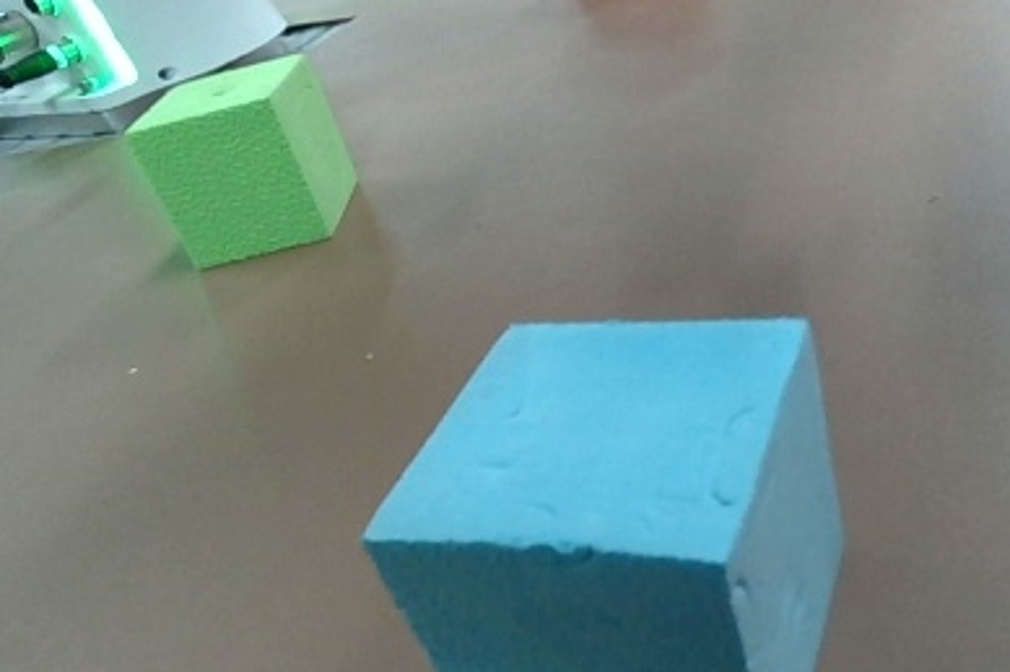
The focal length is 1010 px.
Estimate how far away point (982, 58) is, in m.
0.413
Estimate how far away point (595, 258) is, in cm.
34.8
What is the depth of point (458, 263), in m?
0.371
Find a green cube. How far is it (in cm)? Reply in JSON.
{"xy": [242, 154], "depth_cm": 39.4}
